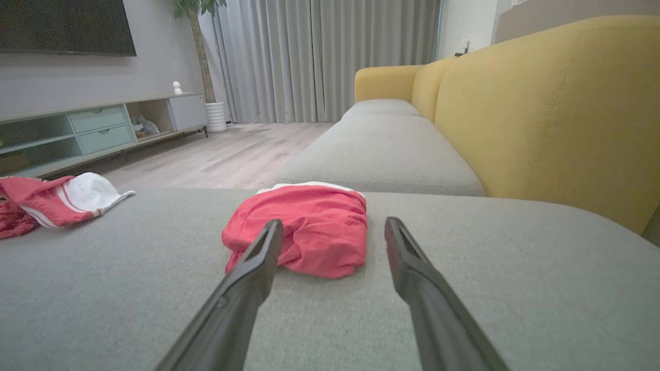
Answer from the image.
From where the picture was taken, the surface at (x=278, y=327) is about 21.5cm away.
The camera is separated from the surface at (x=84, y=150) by 172.9cm.
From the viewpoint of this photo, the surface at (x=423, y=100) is 178.2cm away.
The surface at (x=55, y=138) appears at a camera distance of 156.9cm.
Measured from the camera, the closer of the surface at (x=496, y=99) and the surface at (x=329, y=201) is the surface at (x=329, y=201).
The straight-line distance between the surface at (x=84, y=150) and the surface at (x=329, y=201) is 227.2cm.
